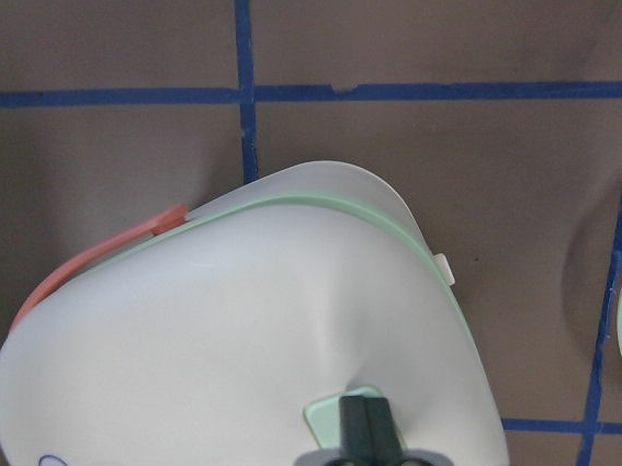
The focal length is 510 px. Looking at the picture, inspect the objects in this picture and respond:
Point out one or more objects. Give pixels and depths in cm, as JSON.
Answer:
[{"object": "green button", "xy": [326, 419], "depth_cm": 17.2}]

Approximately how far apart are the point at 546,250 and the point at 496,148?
0.077 m

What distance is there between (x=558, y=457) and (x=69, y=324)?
1.171ft

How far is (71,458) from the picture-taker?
19.9cm

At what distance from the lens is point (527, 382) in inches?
14.09

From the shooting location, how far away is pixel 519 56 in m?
0.300

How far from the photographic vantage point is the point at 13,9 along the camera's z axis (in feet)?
1.080

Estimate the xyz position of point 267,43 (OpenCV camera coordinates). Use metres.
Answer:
(-0.027, -0.117, 0.316)

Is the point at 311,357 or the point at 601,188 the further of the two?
the point at 601,188

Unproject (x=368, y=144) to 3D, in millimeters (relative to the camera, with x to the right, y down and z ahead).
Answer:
(37, -57, 325)

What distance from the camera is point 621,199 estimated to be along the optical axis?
0.315 metres

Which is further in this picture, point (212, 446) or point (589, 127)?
point (589, 127)

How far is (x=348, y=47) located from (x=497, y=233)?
153 millimetres

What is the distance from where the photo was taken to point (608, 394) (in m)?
0.352

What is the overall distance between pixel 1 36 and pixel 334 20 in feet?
0.708

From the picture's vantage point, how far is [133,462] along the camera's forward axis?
193mm

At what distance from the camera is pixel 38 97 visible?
34.4cm

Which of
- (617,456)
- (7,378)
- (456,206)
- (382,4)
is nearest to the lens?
(7,378)
